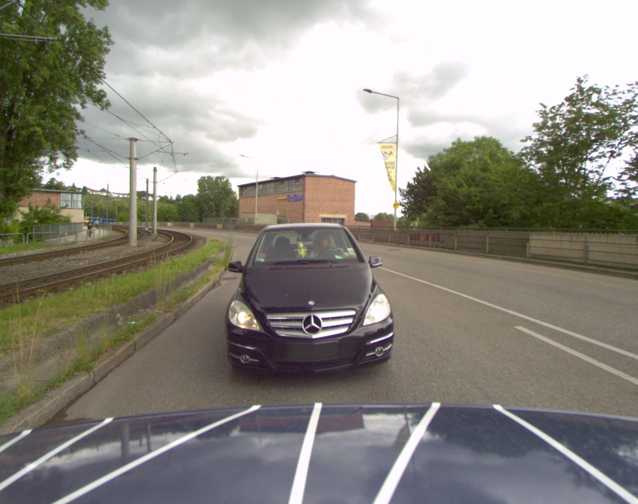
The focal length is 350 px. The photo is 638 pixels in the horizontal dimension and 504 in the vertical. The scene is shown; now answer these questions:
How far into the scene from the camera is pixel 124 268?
13689 millimetres

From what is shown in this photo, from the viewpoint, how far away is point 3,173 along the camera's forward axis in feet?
68.4

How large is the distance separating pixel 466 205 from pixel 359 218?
3716cm

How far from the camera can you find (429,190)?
110 feet

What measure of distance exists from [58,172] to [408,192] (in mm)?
29449

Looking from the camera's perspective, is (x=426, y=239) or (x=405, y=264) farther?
(x=426, y=239)

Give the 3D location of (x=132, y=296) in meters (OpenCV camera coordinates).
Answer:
(-3.45, 0.80, 6.50)

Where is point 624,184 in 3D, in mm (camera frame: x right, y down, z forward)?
(16341, -3643, 18417)

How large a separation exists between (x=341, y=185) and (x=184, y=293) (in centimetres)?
5154

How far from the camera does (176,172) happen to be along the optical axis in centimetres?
3594

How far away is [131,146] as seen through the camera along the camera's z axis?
20.5m

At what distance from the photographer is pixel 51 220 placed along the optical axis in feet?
108

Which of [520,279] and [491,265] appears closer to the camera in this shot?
[520,279]

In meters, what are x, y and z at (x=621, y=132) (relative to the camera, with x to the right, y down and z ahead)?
(13.15, -5.23, 14.84)

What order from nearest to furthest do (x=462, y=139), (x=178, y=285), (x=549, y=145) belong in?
(x=178, y=285), (x=549, y=145), (x=462, y=139)

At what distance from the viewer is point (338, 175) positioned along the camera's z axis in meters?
56.7

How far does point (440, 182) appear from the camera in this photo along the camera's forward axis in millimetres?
32230

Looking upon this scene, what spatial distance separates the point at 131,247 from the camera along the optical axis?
66.4 ft

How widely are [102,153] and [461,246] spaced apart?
67.5 ft

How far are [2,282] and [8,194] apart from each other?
49.8 feet

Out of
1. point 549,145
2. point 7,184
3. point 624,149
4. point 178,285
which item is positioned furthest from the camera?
point 7,184

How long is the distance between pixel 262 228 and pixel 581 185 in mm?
33453
